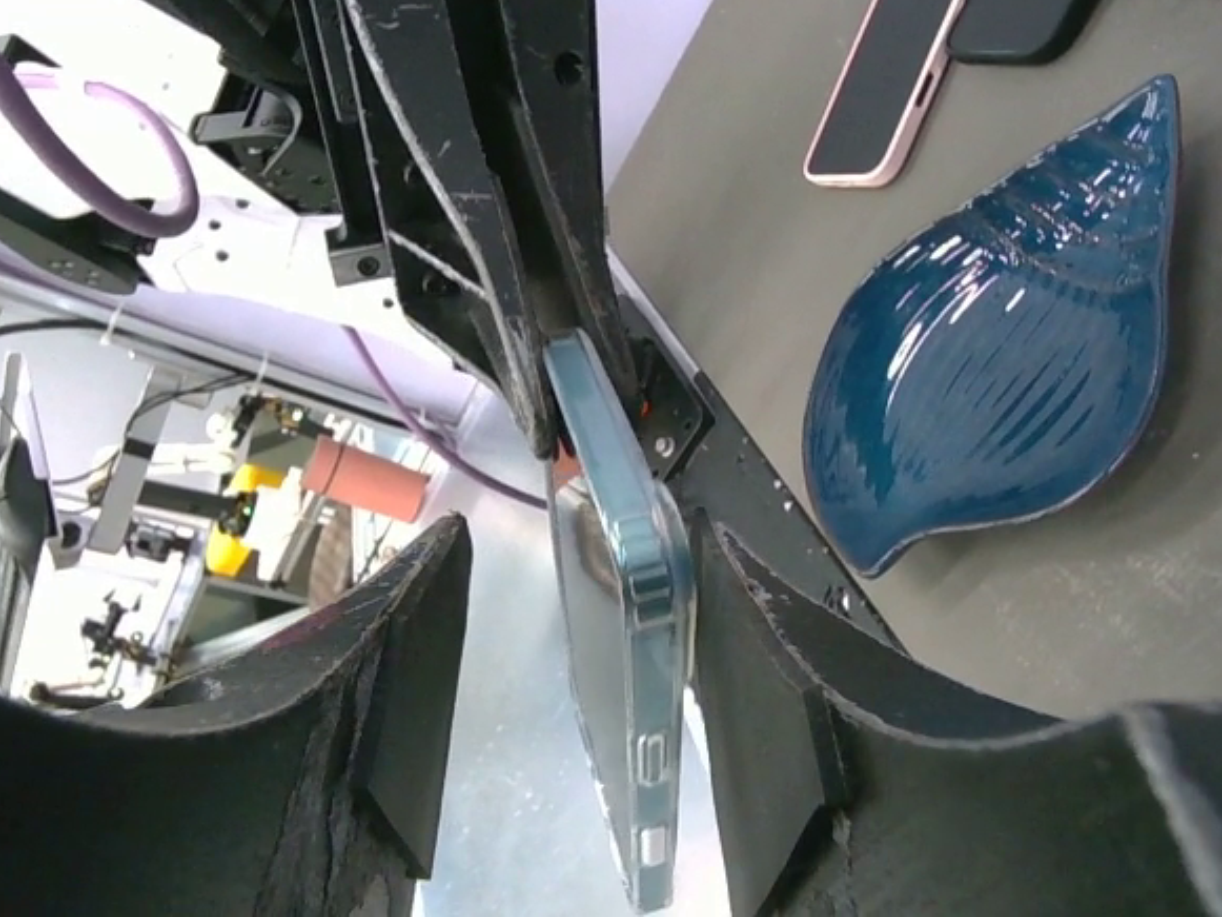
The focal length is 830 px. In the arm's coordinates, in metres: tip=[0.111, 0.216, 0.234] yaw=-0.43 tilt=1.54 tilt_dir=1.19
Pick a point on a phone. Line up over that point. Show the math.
Phone: pixel (880, 102)
Spot straight below the gripper: (1199, 728)
Error right in the picture ≈ -0.018 m
Error up in the picture ≈ 0.345 m
Picture right, in the arm's axes = (cos(yaw), sin(yaw)) = (cos(-0.43), sin(-0.43)) = (0.909, -0.417)
Picture up, in the arm's axes = (-sin(yaw), cos(yaw)) = (0.417, 0.909)
Move = error right * picture right + error up * picture up = -0.018 * (0.909, -0.417) + 0.345 * (0.417, 0.909) = (0.128, 0.321) m
Goal = tip + move = (0.111, 0.216) + (0.128, 0.321) = (0.239, 0.537) m
Length of the move = sqrt(0.128^2 + 0.321^2) = 0.346 m
Lined up before moving (within 0.02 m)? 0.346 >= 0.02, so no
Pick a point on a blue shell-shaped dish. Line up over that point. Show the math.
Blue shell-shaped dish: pixel (987, 381)
Spot straight below the gripper: (1199, 728)
Error right in the picture ≈ -0.015 m
Error up in the picture ≈ 0.138 m
Picture right, in the arm's axes = (cos(yaw), sin(yaw)) = (cos(-0.43), sin(-0.43)) = (0.909, -0.417)
Picture up, in the arm's axes = (-sin(yaw), cos(yaw)) = (0.417, 0.909)
Move = error right * picture right + error up * picture up = -0.015 * (0.909, -0.417) + 0.138 * (0.417, 0.909) = (0.044, 0.132) m
Goal = tip + move = (0.111, 0.216) + (0.044, 0.132) = (0.155, 0.348) m
Length of the move = sqrt(0.044^2 + 0.132^2) = 0.139 m
Lined up before moving (within 0.02 m)? 0.139 >= 0.02, so no
